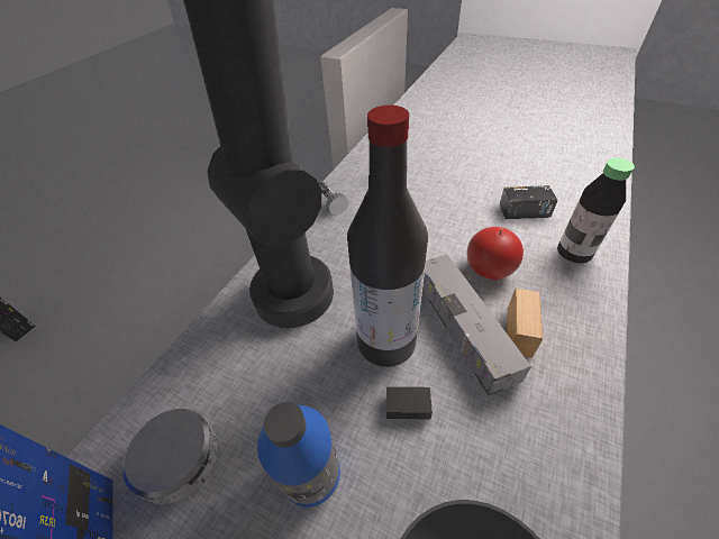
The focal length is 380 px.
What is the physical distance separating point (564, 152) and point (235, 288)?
2.268 feet

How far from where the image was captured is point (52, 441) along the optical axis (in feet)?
4.203

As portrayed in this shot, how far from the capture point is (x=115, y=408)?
1.464 feet

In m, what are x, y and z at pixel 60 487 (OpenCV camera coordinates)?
(-0.250, 0.182, 0.314)

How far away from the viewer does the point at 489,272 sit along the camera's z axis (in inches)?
20.35

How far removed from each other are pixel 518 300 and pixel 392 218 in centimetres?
24.6

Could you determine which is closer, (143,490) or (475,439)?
(143,490)

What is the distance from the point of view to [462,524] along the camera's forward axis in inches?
13.27

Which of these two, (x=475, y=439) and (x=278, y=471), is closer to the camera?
(x=278, y=471)

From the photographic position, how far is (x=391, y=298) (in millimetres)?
364

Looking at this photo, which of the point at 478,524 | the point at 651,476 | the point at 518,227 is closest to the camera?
the point at 478,524

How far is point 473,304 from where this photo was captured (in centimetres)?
47.5

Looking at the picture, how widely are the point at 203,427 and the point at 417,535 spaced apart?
0.231m

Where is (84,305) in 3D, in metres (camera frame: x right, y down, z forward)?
(-1.224, 0.163, 1.680)

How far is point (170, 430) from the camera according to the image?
39.0cm

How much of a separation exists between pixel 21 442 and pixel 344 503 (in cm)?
27.5

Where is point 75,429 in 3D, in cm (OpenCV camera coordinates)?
(-98.3, 55.5, 130.6)

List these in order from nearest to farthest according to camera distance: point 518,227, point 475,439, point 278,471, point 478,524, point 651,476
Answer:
point 278,471 < point 478,524 < point 475,439 < point 518,227 < point 651,476

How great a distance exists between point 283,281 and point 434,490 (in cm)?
28.2

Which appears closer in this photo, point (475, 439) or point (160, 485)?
point (160, 485)

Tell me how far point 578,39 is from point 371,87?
0.683m

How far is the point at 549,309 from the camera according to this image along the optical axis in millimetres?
511

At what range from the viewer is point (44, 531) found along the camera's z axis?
0.924 ft
